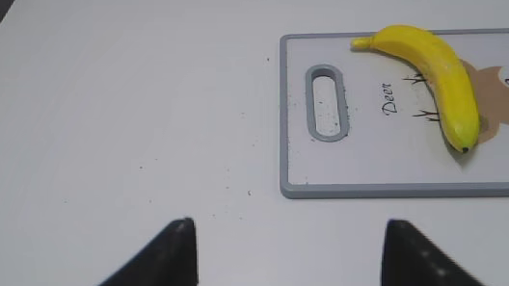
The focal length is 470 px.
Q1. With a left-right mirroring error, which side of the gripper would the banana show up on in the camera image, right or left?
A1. left

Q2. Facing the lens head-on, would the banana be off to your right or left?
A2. left

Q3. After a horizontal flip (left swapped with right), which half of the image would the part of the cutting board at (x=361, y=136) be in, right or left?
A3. left

